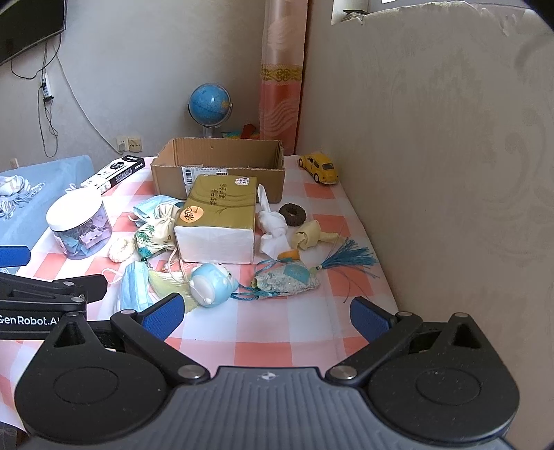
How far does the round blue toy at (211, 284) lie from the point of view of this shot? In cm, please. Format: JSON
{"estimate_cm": 24.8}

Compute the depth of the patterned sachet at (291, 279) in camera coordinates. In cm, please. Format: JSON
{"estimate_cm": 28.5}

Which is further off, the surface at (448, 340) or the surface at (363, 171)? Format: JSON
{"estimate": "surface at (363, 171)"}

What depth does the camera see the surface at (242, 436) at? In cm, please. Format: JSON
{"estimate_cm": 3.7}

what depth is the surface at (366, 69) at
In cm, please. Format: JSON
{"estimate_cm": 36.3}

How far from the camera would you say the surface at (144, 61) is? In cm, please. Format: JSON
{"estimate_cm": 99.2}

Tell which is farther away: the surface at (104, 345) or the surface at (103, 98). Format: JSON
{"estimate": "surface at (103, 98)"}

